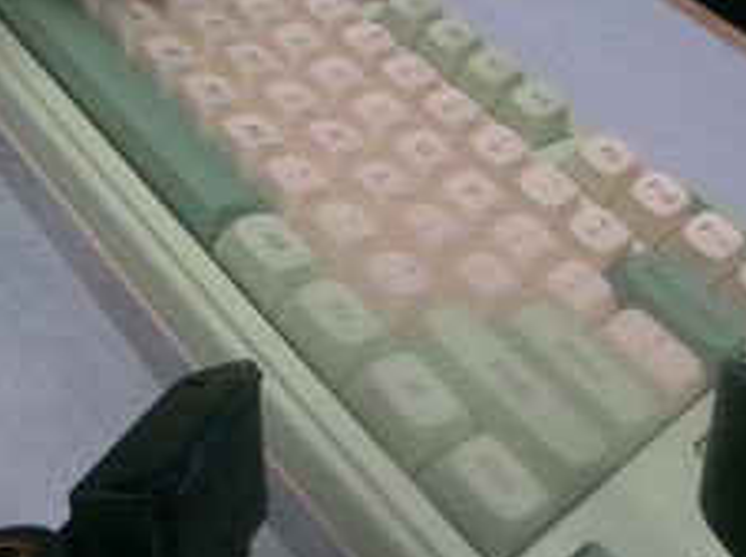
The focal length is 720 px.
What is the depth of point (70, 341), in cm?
16.0
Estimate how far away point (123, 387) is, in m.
0.157
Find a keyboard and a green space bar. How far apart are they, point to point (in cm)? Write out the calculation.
Keyboard: at (368, 219), depth ~ 16.9 cm
Green space bar: at (183, 166), depth ~ 16.4 cm
Gap across the image ~ 4.4 cm
Depth gap = 16.9 - 16.4 = 0.5 cm
Total distance = sqrt(gap across the image**2 + depth gap**2) = sqrt(4.4**2 + 0.5**2) = 4.4 cm
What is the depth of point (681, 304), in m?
0.174
